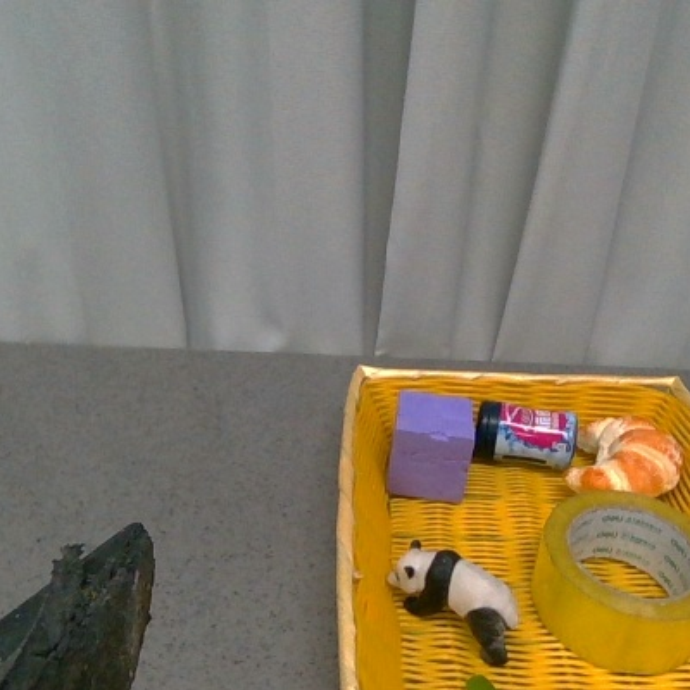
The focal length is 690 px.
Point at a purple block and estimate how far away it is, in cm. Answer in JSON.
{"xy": [435, 430], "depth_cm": 49.9}
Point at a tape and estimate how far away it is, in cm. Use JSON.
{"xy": [620, 630], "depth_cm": 39.3}
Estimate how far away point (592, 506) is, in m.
0.461
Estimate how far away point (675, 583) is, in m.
0.453
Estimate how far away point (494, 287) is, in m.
0.703
